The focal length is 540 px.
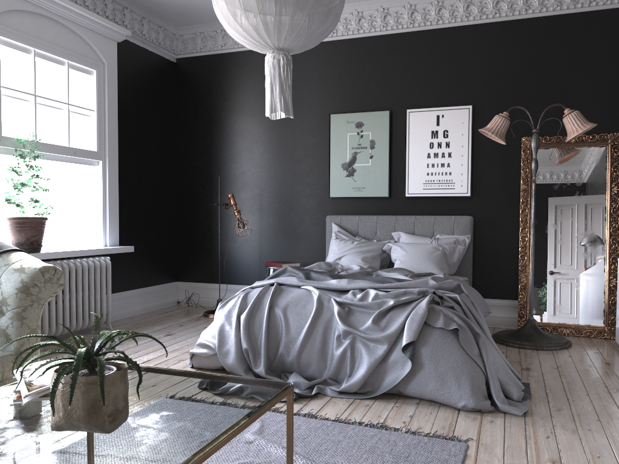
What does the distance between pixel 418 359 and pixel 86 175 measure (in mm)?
4592

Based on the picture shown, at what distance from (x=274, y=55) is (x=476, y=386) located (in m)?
2.46

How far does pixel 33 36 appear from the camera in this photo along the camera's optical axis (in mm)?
5251

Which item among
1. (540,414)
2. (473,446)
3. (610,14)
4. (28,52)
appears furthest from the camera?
(610,14)

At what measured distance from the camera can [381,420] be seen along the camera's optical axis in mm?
3343

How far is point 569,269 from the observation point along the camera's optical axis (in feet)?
19.2

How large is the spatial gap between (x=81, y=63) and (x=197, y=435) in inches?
208

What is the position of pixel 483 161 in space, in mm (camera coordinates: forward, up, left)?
(6249, 946, -2026)

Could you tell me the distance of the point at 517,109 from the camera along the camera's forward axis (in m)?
6.10

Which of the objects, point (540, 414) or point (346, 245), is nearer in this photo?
point (540, 414)

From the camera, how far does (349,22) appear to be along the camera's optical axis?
6699 mm

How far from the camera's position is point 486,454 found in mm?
2866

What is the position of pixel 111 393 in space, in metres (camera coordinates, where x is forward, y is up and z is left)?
(1.70, -0.48, 0.63)

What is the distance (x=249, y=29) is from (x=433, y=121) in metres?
3.85

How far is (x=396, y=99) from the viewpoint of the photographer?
6.57m

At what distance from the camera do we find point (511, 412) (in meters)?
3.44

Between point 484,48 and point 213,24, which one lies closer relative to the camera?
point 484,48

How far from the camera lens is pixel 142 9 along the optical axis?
6.77m

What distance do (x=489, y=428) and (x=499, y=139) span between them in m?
3.40

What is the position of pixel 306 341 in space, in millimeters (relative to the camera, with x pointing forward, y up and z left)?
(4026, -744, 25)

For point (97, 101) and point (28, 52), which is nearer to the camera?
point (28, 52)

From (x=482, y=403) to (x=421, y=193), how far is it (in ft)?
11.2

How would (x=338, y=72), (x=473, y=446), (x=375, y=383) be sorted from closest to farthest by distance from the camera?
(x=473, y=446) → (x=375, y=383) → (x=338, y=72)
